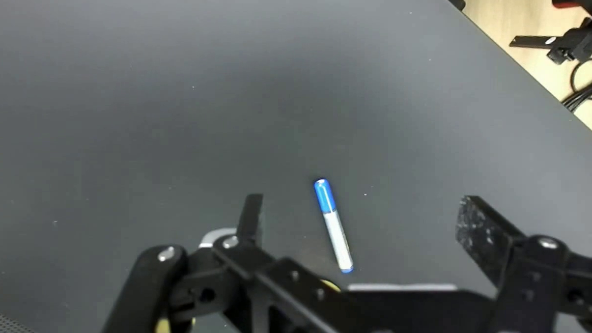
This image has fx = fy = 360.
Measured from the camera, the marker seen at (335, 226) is 44.6 cm away.
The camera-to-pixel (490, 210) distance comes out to 14.0 cm.
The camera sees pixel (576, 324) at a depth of 50.6 cm.
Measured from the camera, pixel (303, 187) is 44.6 cm away.
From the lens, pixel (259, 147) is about 42.9 cm away.
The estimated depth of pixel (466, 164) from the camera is 42.6 cm.
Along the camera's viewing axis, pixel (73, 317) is 53.6 cm out.
